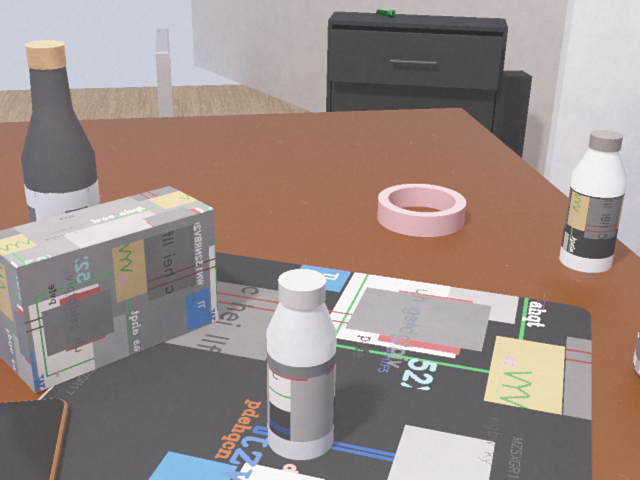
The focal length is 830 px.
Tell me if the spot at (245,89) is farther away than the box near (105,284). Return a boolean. True
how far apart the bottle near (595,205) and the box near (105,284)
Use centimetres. The distance is about 46.3 centimeters.
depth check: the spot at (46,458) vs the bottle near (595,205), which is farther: The more distant is the bottle near (595,205).
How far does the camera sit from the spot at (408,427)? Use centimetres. 58.9 centimeters from the camera.
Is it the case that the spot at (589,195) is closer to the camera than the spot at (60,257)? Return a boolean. False
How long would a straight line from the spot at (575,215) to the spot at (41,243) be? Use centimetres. Around 49.8 centimeters.
